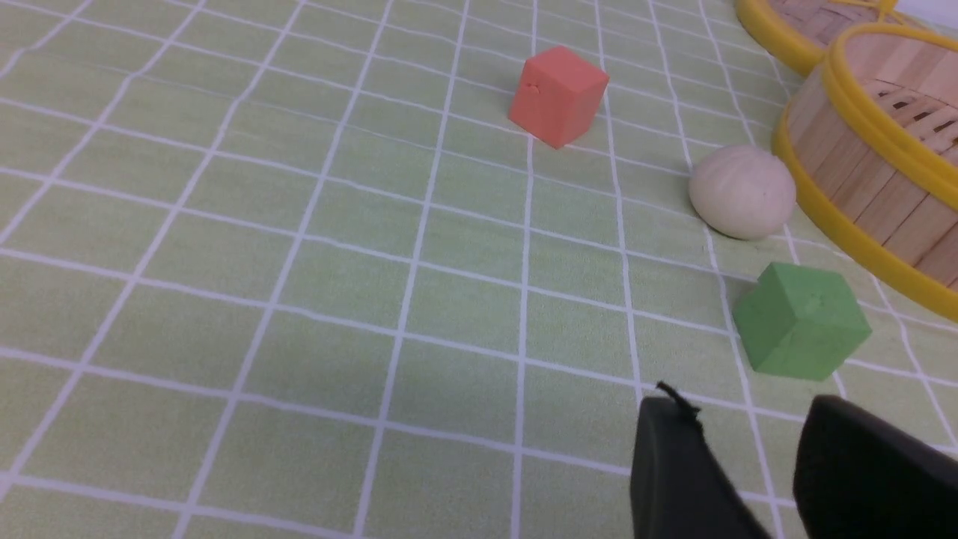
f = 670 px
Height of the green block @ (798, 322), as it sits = 4 cm
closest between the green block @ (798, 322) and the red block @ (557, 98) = the green block
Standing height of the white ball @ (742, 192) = 4 cm
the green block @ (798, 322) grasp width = 5 cm
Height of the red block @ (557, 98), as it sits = 4 cm
